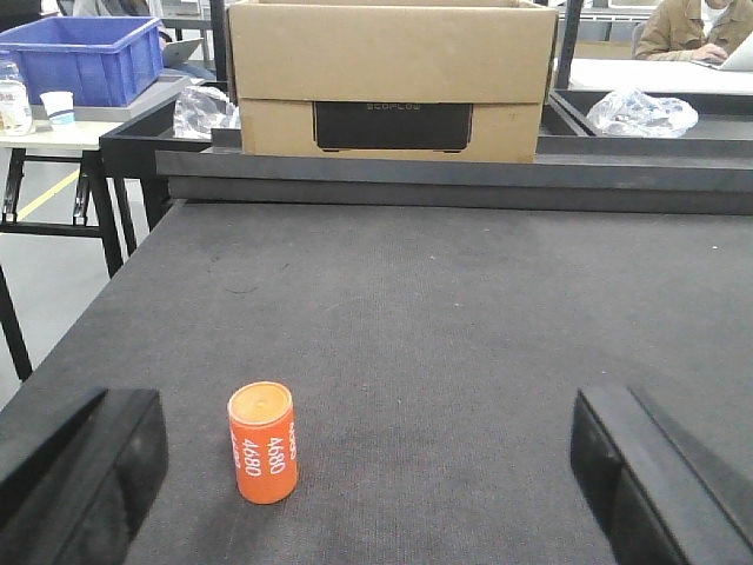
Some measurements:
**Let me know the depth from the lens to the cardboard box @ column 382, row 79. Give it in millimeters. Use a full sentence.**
The cardboard box @ column 382, row 79 lies at roughly 866 millimeters from the camera.

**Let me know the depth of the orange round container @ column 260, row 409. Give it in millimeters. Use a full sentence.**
The orange round container @ column 260, row 409 lies at roughly 417 millimeters from the camera.

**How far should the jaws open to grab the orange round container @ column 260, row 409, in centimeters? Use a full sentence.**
From the image, the width of the orange round container @ column 260, row 409 is estimated at 4.3 centimeters.

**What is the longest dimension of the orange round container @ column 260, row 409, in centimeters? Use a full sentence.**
The true length of the orange round container @ column 260, row 409, not its pixel size, is 8.8 centimeters.

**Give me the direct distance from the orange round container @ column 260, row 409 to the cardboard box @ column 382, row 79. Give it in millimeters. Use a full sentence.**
From the orange round container @ column 260, row 409 to the cardboard box @ column 382, row 79 it is 591 millimeters.

